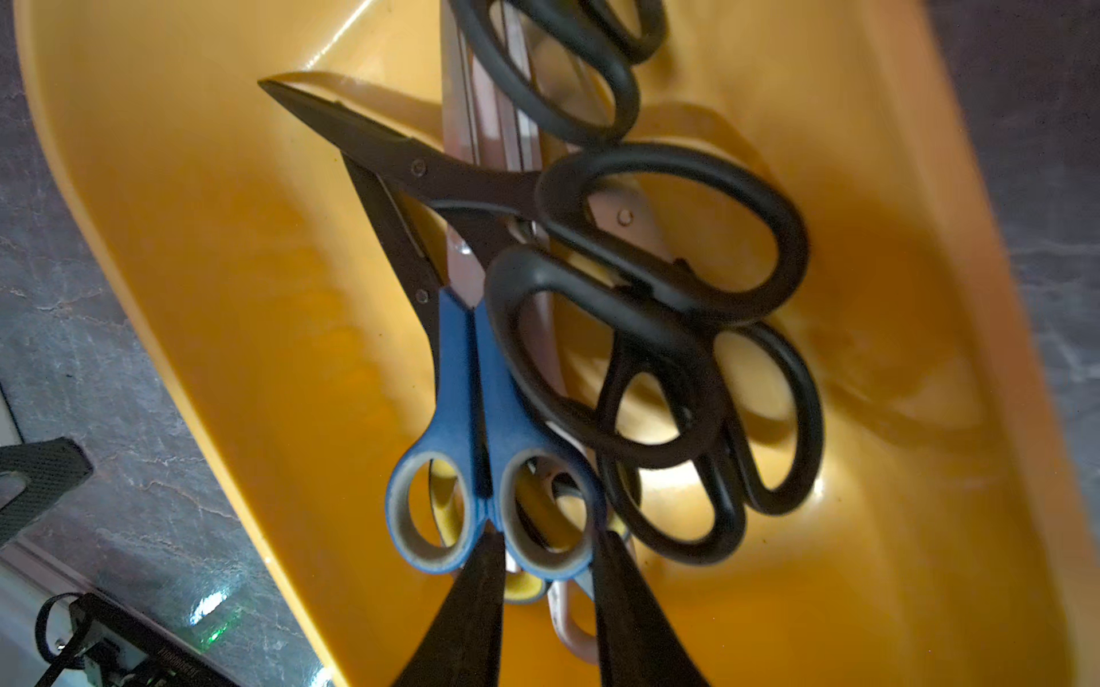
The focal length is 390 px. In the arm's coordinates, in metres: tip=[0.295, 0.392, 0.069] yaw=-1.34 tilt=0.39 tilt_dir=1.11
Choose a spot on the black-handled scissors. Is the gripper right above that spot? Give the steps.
Black-handled scissors: pixel (471, 194)
Going straight down, the gripper lands at: (563, 513)
Gap right in the image: about -0.030 m
Gap up in the image: about 0.082 m
Image right, in the arm's axes = (cos(yaw), sin(yaw)) = (cos(-1.34), sin(-1.34)) = (0.229, -0.973)
Image up, in the arm's axes = (-sin(yaw), cos(yaw)) = (0.973, 0.229)
Move = gap right * image right + gap up * image up = -0.030 * (0.229, -0.973) + 0.082 * (0.973, 0.229) = (0.073, 0.048) m
New position = tip + move = (0.295, 0.392) + (0.073, 0.048) = (0.368, 0.440) m
Distance to move = sqrt(0.073^2 + 0.048^2) = 0.087 m
Lined up (within 0.02 m)? 0.087 >= 0.02, so no
